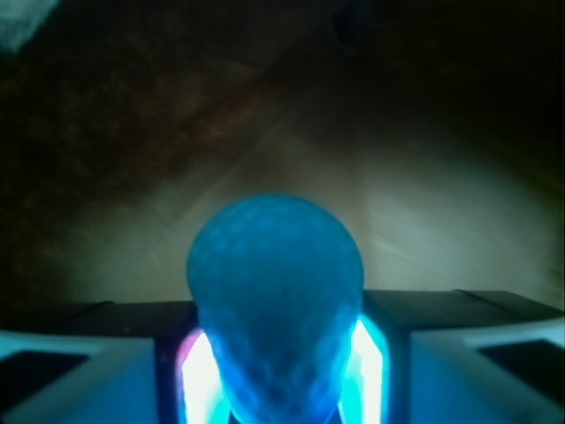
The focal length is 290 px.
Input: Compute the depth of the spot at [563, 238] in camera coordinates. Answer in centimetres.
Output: 8.2 cm.
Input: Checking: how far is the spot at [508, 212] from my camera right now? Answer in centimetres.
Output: 8.7 cm.
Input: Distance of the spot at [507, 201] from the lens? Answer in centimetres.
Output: 8.8 cm.
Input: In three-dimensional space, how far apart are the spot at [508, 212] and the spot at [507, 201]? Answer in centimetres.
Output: 0.4 cm.
